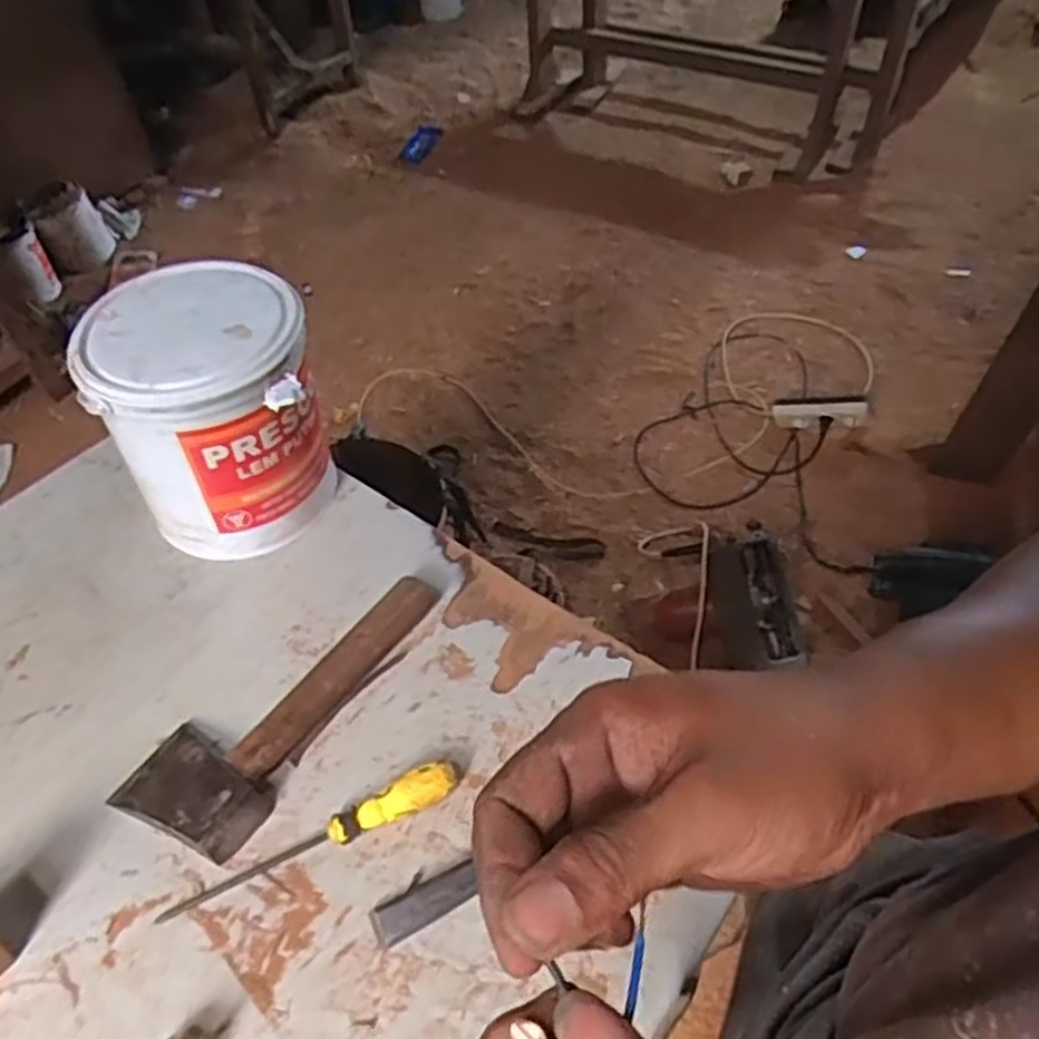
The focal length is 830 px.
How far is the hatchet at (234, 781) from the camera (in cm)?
65.9
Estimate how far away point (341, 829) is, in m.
0.573
